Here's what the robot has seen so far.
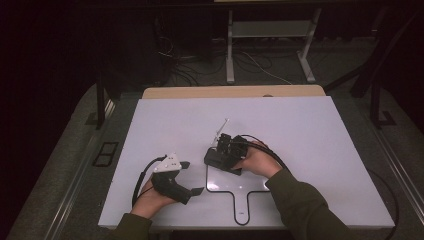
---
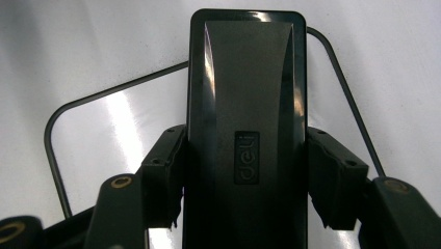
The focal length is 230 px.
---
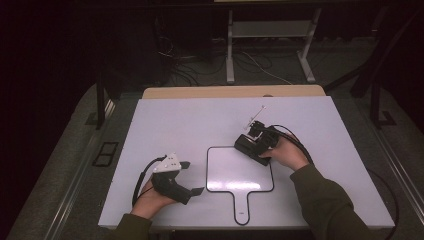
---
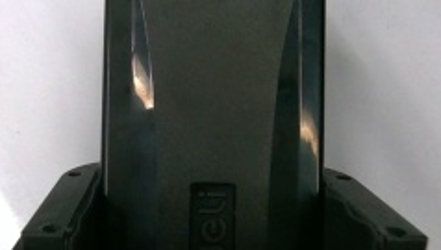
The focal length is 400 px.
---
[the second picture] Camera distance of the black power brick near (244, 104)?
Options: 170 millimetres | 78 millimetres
78 millimetres
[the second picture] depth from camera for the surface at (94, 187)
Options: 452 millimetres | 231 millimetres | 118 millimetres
118 millimetres
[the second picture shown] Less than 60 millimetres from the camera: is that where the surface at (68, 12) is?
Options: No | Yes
No
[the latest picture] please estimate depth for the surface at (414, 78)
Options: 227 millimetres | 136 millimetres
136 millimetres
